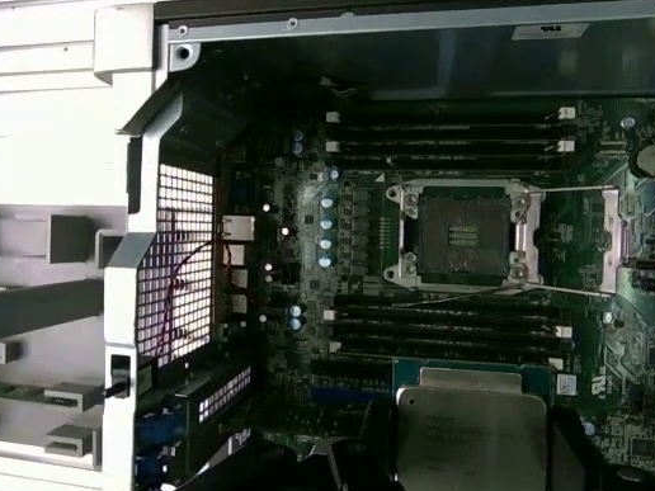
(1) Need to know the nearer one: the cpu @ (470, 444) or the green motherboard @ (292, 248).
Solution: Of the cpu @ (470, 444) and the green motherboard @ (292, 248), the camera is closer to the cpu.
(2) What's the as-the-crow-flies distance from pixel (606, 193) to the green motherboard @ (292, 248)?
Solution: The distance of pixel (606, 193) from the green motherboard @ (292, 248) is about 19.8 centimeters.
(3) So how far away from us is pixel (163, 255) in this picture?
Solution: The camera sees pixel (163, 255) at a depth of 25.7 centimeters.
